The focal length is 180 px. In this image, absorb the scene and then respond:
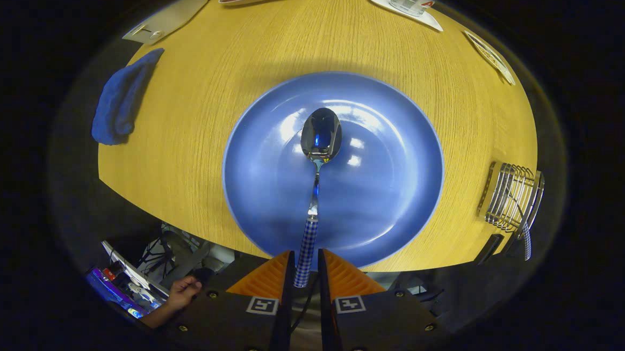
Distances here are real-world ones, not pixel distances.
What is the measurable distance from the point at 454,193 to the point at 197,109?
0.34 meters

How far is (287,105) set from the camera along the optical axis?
14.5cm

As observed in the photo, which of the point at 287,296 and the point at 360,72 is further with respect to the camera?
the point at 360,72

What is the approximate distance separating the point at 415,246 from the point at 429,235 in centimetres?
2.5

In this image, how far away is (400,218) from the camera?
0.542 feet

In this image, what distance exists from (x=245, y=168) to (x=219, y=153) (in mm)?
45

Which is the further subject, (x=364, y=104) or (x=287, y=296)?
(x=364, y=104)

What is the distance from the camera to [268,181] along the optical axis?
0.16m

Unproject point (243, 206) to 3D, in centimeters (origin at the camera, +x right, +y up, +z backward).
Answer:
(-6.3, -3.2, -15.0)

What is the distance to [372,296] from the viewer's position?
64 millimetres

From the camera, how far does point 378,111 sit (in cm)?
15.0

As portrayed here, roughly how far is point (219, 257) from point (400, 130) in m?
1.33

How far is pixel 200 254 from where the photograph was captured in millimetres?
893

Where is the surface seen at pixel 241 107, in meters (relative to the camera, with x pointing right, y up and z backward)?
(-0.072, 0.082, -0.159)

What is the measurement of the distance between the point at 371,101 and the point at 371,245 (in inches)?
6.57

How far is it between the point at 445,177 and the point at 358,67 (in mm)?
180

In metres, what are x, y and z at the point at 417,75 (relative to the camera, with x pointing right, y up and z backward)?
(0.127, 0.141, -0.152)

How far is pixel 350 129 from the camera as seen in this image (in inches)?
6.31

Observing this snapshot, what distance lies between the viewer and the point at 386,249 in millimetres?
158

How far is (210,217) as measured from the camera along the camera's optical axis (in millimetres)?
179

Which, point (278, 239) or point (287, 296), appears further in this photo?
point (278, 239)
